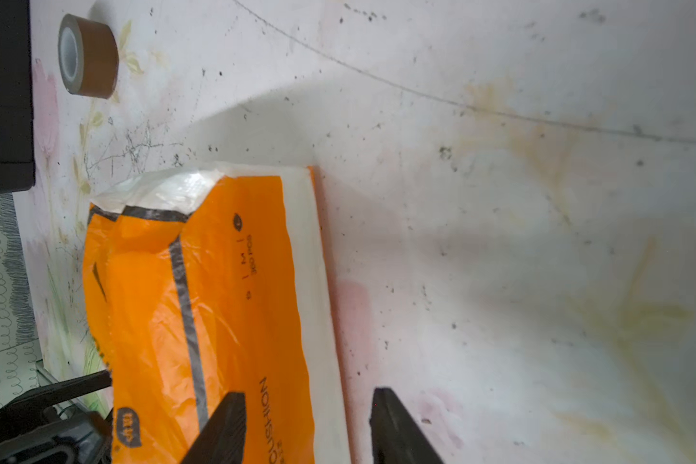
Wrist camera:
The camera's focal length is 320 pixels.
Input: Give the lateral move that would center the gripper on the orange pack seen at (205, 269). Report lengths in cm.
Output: left: 3.4 centimeters
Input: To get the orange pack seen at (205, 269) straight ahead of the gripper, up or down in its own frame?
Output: up
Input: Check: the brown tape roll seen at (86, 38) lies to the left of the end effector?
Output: yes
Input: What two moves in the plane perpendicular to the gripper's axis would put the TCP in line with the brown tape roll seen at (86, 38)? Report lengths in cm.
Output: left: 17.0 centimeters and up: 9.6 centimeters
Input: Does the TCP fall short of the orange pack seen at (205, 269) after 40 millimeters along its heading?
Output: no
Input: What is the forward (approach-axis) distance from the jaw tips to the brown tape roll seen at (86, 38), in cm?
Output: around 21.5 centimeters
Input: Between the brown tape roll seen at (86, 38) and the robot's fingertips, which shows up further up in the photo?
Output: the brown tape roll seen at (86, 38)
